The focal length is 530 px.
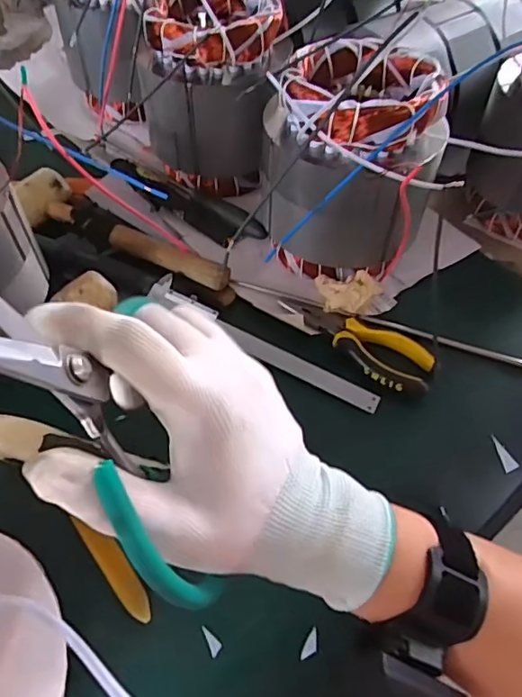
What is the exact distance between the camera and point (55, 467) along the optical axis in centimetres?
18.3

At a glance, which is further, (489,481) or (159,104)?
(159,104)

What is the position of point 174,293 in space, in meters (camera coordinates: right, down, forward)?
(-0.081, -0.051, 0.490)

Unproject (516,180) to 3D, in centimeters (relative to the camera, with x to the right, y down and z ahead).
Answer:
(25.3, -16.6, 52.4)

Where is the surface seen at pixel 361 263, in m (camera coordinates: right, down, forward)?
(0.096, -0.081, 0.505)

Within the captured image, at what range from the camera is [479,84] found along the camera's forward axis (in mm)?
551

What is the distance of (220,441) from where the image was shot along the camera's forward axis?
0.682 feet

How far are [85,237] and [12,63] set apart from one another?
37.8cm

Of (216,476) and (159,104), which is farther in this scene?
(159,104)

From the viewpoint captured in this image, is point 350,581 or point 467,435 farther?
point 467,435

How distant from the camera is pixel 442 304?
2.291ft

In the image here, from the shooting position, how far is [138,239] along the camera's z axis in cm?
52.3

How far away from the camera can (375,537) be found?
0.797 feet

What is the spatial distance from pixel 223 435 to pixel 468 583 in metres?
0.14

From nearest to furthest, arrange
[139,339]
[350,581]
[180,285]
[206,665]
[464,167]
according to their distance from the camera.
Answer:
[139,339] < [350,581] < [206,665] < [180,285] < [464,167]

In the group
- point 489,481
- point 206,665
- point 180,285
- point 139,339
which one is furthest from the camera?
point 180,285

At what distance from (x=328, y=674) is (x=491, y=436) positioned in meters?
0.22

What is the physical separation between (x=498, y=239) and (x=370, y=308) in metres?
0.18

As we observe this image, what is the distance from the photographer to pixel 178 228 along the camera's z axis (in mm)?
571

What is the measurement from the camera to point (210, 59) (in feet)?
1.62

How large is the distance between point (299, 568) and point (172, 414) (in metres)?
0.10

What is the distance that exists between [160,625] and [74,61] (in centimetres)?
63.4

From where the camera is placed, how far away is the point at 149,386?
201 millimetres
